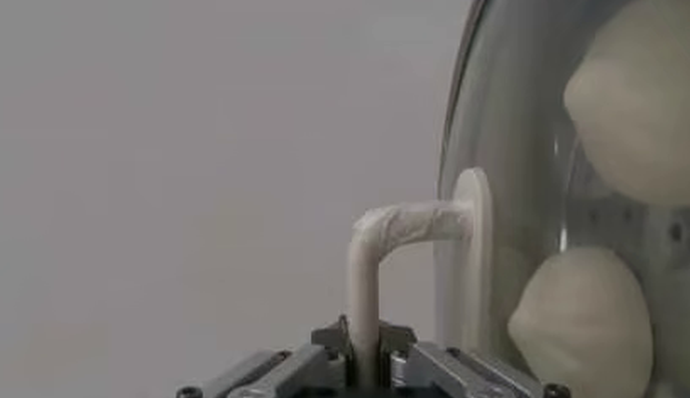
[request] distance camera the spot at pixel (234, 102)
Report lengths in centimetres. A rough figure will do. Spell it out.
[reply] forty-five centimetres
[request] What distance is the spot at pixel (12, 124) from the camera at (centimetres)? A rough figure will do. Spell it out.
[reply] forty-four centimetres
[request] In this picture, how far from the camera is the spot at pixel (411, 309) (centimetres)? A rough figure will do. Spell it out.
[reply] fifty centimetres
[request] the camera and the spot at pixel (127, 82) more than 80 centimetres apart? (yes/no)
[reply] no
[request] Along the viewing direction, how far away is the spot at pixel (213, 305) (centimetres)? A rough figure will do. Spell it out.
[reply] forty-five centimetres
[request] What's the distance from my viewpoint to the spot at pixel (41, 248) (centimetres)? A rough figure will do. Spell it out.
[reply] forty-four centimetres
